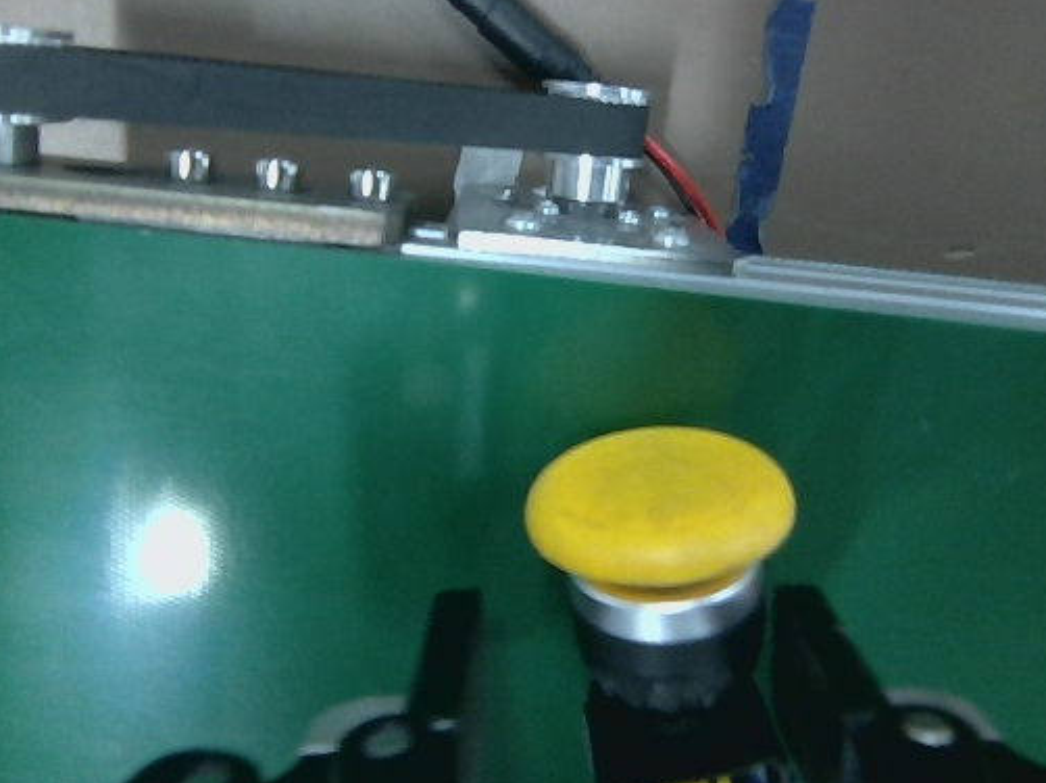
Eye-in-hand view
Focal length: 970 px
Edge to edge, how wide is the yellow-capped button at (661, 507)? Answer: ~1.5 inches
